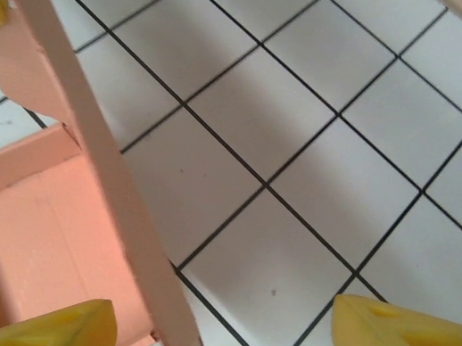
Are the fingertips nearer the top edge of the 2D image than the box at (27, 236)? No.
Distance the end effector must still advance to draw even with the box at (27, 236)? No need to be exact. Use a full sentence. The remaining forward travel before the fingers are even with the box at (27, 236) is 14 cm.
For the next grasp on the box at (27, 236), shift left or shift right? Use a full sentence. From the hand's current position, the box at (27, 236) is to the left.
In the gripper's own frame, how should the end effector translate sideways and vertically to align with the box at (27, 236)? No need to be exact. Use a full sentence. To line the gripper up with the box at (27, 236) in its own frame, it should move 14 cm to the left and 8 cm down.
